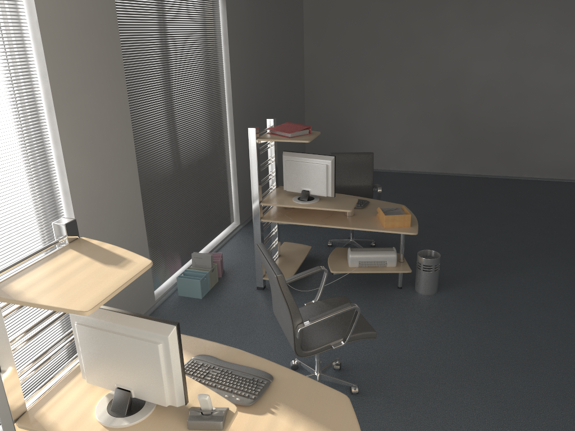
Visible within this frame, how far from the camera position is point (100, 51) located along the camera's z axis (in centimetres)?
358

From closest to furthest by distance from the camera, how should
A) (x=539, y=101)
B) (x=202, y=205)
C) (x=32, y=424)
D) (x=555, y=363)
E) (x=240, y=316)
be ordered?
(x=32, y=424), (x=555, y=363), (x=240, y=316), (x=202, y=205), (x=539, y=101)

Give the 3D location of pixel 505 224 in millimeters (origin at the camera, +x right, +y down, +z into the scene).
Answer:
(2730, 109, 6232)

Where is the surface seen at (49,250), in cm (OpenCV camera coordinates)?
(-160, 24, 336)

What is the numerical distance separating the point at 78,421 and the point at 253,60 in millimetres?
5173

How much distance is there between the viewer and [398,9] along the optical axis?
7772 millimetres

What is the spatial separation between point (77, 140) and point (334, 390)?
2.40 meters

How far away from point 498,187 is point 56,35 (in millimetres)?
6562

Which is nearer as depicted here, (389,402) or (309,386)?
(309,386)

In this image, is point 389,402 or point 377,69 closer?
point 389,402

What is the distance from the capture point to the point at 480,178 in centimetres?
812

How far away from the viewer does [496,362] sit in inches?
145

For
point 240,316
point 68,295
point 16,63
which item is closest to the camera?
point 68,295

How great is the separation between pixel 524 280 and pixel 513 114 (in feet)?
12.7

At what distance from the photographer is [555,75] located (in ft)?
24.4

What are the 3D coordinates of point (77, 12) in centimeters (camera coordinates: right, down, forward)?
(-140, -136, 333)

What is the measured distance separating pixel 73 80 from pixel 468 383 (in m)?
3.41

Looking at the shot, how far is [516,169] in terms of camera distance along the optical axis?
8.04 meters

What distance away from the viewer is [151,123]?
4394mm

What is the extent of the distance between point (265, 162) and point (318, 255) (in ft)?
4.58

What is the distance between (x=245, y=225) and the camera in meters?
6.42

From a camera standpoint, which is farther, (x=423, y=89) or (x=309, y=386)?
(x=423, y=89)

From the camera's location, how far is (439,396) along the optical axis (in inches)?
132
